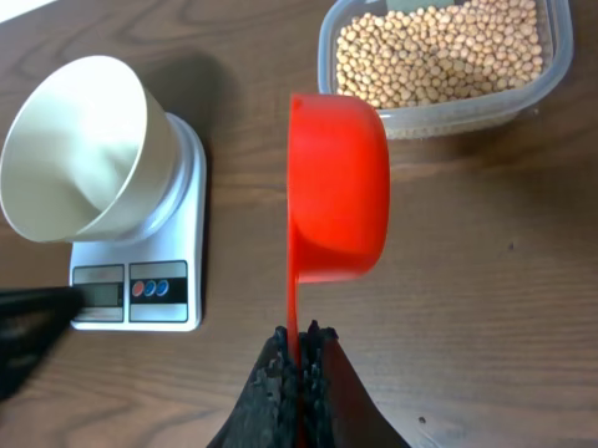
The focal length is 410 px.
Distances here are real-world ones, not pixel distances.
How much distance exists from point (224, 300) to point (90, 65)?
23.9 cm

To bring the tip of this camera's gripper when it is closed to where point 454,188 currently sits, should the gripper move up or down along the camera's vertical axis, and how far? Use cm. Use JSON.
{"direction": "up", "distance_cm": 6.2}

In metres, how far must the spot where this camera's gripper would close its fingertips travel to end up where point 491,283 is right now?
0.239

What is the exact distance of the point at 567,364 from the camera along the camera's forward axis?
10.32 inches

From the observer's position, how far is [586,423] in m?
0.252

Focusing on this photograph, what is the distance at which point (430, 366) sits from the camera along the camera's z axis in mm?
290

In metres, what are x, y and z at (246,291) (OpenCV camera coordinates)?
(-0.046, 0.059, 0.354)

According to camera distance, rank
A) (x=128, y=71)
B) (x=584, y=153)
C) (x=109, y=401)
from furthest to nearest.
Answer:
1. (x=109, y=401)
2. (x=128, y=71)
3. (x=584, y=153)

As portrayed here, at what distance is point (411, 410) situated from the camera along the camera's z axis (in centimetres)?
28.7

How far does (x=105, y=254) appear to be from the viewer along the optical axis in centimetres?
39.2

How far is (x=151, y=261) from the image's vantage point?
371 millimetres

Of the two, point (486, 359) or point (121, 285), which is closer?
point (486, 359)

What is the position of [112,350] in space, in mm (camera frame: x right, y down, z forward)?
(-182, 124, 390)

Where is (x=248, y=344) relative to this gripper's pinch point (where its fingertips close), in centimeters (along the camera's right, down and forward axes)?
(-4.1, 6.7, 24.7)

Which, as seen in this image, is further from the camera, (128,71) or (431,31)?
(128,71)

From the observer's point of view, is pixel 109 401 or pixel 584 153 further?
pixel 109 401

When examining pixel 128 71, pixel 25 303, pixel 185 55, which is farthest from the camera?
pixel 185 55

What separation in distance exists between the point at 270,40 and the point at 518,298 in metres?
0.327

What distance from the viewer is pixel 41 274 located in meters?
0.449

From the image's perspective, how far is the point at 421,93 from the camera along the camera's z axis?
0.926 feet

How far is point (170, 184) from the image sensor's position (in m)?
0.359

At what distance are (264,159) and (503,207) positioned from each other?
20.5 centimetres

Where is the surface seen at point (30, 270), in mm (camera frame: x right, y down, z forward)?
(-310, 54, 457)

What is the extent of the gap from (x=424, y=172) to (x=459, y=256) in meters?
0.072

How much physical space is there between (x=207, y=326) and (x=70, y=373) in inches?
6.59

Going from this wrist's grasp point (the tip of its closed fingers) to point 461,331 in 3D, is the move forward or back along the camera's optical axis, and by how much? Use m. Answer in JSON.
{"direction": "forward", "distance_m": 0.193}

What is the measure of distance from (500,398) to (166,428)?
0.271 metres
